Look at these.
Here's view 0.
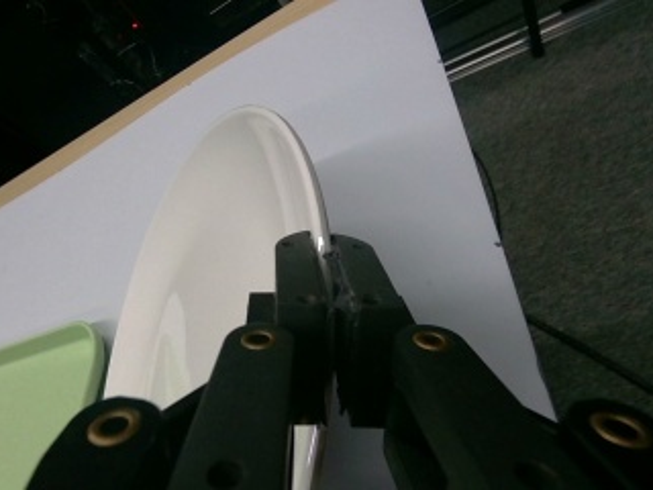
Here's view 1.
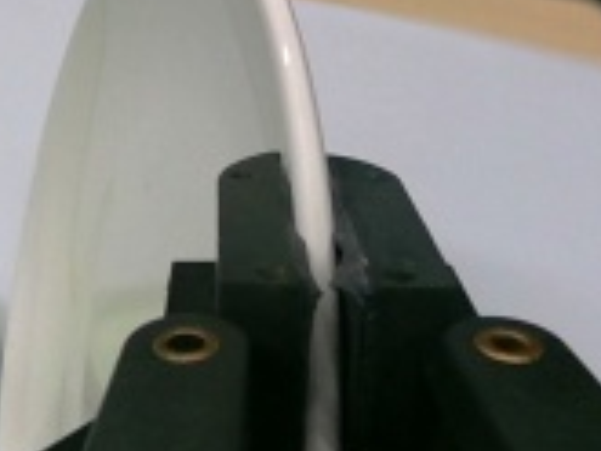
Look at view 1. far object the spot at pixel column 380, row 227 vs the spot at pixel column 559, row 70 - The spot at pixel column 559, row 70
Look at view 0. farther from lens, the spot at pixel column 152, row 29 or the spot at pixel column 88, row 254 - The spot at pixel column 152, row 29
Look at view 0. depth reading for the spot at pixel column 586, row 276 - 82 centimeters
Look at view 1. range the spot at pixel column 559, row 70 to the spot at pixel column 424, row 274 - 35 centimeters
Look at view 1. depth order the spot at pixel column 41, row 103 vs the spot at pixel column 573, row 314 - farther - The spot at pixel column 41, row 103
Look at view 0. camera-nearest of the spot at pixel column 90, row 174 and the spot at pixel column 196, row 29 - The spot at pixel column 90, row 174
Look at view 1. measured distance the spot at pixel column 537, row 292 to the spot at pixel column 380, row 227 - 24 centimeters
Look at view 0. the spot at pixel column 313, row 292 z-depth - 8 centimeters
